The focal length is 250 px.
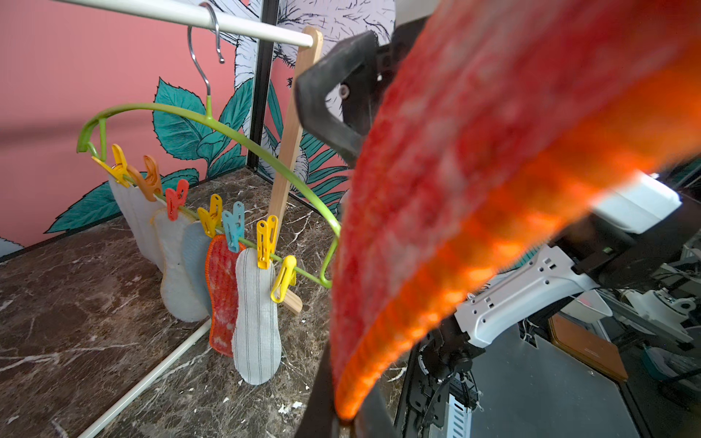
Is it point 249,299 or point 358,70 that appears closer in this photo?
point 358,70

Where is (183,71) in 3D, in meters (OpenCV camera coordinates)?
(-0.384, -0.315, 0.588)

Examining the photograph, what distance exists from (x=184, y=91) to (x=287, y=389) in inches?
26.26

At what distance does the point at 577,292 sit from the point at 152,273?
28.61 inches

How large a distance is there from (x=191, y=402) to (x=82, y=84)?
1.794ft

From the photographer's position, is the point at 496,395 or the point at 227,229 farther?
the point at 496,395

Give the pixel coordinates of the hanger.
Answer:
[212,123]

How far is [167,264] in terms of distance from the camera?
13.94 inches

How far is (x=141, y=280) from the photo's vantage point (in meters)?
0.476

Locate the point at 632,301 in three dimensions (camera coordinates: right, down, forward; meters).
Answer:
(1.024, 0.298, 0.871)

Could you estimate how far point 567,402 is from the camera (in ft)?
1.901

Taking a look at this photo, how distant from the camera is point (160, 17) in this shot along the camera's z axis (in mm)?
166

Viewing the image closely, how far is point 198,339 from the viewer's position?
17.02 inches

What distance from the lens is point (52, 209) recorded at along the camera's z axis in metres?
0.483

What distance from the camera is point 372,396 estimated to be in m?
0.066

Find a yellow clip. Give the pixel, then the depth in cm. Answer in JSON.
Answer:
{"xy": [284, 279], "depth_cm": 28.3}

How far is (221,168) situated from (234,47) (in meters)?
0.342

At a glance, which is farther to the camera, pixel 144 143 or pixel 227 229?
pixel 144 143

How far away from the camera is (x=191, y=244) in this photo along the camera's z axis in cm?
31.8
